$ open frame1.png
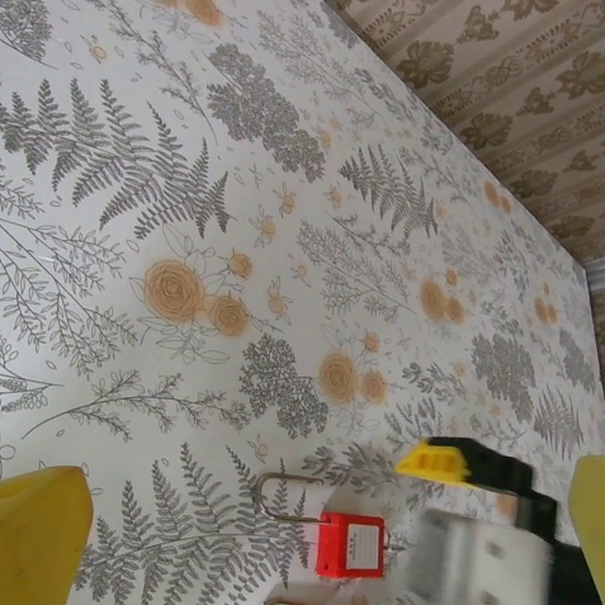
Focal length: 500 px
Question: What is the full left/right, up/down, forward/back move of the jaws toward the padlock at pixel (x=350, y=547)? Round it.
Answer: 2 centimeters right, 21 centimeters down, 15 centimeters forward

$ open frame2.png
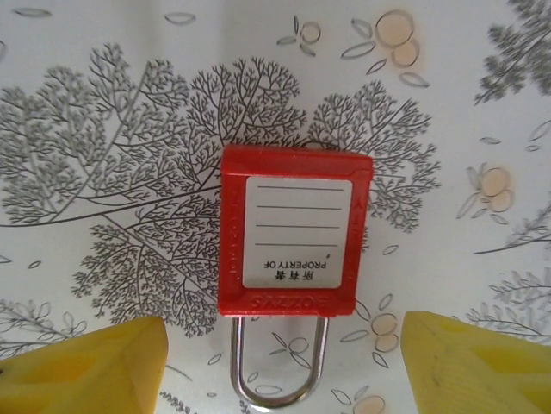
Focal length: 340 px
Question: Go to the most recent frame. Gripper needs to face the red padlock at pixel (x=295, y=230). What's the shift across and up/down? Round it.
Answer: 0 centimeters right, 3 centimeters up

